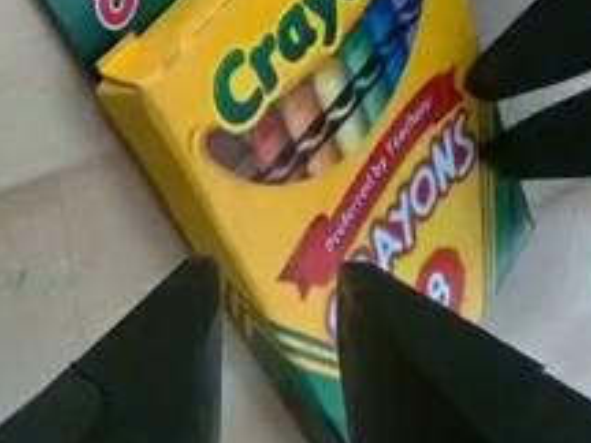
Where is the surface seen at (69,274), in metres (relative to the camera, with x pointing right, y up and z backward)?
(-0.031, -0.007, -0.120)

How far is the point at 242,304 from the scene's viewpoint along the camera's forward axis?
0.14 meters

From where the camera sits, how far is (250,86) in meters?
0.12

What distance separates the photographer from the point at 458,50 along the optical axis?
167 mm

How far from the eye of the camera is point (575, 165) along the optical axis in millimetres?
184

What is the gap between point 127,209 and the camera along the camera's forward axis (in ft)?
0.41

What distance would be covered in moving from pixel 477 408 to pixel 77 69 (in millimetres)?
68

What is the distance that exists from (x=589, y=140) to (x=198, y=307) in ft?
0.38

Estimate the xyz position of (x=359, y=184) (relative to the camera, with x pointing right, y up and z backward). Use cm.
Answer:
(1.0, 0.6, -14.8)

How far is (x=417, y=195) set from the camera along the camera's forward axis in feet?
0.53

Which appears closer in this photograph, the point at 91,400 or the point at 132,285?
the point at 91,400

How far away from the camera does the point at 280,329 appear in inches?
5.48

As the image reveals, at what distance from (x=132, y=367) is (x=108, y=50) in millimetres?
53

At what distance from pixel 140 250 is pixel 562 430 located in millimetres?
74

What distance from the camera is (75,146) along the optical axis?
0.380 ft

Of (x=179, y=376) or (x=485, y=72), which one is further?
(x=485, y=72)

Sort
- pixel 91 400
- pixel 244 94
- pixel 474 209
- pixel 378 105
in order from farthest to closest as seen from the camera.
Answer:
1. pixel 474 209
2. pixel 378 105
3. pixel 244 94
4. pixel 91 400

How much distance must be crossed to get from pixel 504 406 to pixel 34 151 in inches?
2.64

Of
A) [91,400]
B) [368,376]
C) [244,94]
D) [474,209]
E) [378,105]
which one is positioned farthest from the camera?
[474,209]

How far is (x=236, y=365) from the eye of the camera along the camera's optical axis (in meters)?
0.15

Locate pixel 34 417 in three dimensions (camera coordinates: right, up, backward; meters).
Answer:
(-0.020, -0.015, -0.067)

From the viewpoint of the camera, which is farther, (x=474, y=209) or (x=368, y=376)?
(x=474, y=209)

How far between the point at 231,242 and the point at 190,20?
32 mm
